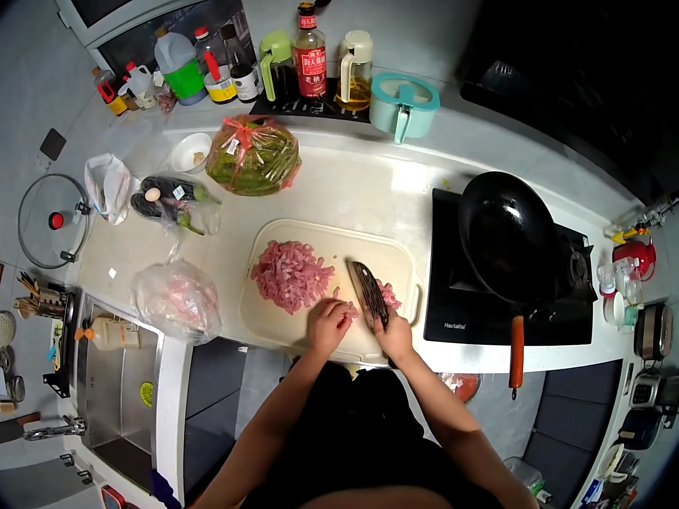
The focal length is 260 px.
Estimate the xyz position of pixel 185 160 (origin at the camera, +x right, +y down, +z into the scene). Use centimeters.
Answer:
(-50.2, -31.5, 71.3)

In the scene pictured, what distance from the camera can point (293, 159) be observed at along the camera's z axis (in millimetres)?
674

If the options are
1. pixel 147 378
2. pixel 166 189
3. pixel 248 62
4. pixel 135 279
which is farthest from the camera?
pixel 147 378

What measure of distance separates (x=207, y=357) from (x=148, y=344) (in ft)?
1.206

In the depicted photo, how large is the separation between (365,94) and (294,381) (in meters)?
0.607

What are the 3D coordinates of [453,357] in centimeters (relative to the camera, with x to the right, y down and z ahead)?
(30.4, 27.0, 60.6)

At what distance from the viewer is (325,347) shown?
1.707 feet

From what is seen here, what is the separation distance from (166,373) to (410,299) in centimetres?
70.7

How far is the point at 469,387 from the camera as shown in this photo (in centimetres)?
106.9

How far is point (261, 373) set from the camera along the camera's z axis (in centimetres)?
131.9

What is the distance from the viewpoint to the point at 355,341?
23.26 inches

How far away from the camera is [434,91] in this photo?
44.1 centimetres

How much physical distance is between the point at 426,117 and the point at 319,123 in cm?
37.6

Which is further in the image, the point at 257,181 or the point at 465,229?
the point at 257,181

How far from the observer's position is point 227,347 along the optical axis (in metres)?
1.228

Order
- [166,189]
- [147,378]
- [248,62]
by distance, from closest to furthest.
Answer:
[248,62], [166,189], [147,378]

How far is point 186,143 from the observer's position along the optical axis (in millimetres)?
695

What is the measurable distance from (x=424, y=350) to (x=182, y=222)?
29.53 inches

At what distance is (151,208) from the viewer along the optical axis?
63.6 cm

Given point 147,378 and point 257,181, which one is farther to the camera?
point 147,378

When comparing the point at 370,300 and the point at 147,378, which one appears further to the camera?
the point at 147,378

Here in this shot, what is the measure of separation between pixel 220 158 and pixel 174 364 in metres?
0.585

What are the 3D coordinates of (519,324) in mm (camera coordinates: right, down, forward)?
(391, 147, 449)
